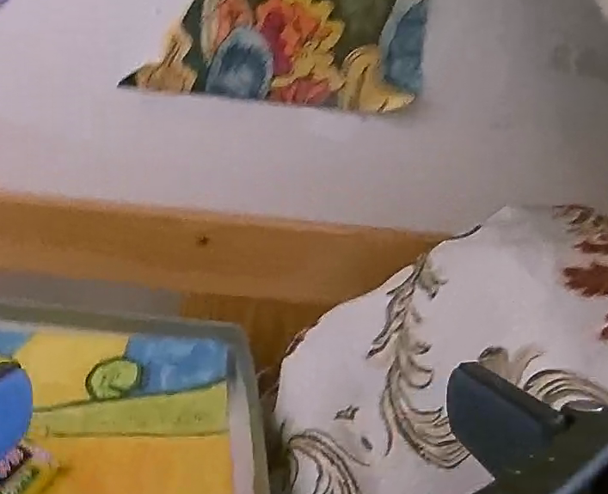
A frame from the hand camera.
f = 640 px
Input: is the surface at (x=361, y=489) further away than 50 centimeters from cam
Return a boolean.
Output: False
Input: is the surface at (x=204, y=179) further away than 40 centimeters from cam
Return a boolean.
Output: True
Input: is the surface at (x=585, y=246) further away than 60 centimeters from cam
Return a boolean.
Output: False
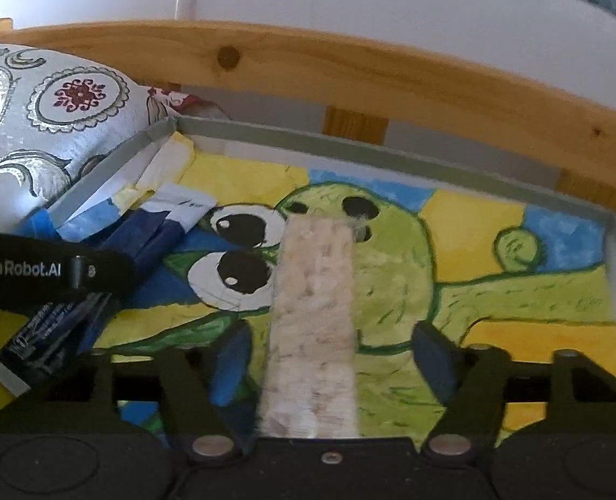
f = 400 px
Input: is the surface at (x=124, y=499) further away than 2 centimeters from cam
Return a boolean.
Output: True
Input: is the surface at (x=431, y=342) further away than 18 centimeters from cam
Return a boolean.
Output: False
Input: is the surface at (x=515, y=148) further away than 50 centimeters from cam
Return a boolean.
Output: False
